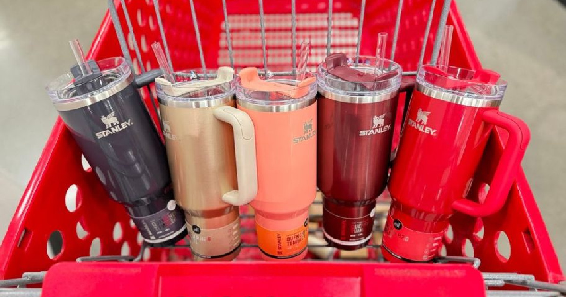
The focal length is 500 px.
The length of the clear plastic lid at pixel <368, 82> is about 4.0in.
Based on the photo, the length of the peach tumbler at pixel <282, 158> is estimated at 8.8in.
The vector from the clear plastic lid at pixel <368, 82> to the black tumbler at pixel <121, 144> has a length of 12.1in.
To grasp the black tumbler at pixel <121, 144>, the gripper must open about 3.7in.
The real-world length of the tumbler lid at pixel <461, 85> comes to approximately 4.1in.
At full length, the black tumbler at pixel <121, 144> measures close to 9.8in.
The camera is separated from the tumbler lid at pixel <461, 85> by 23.0in.
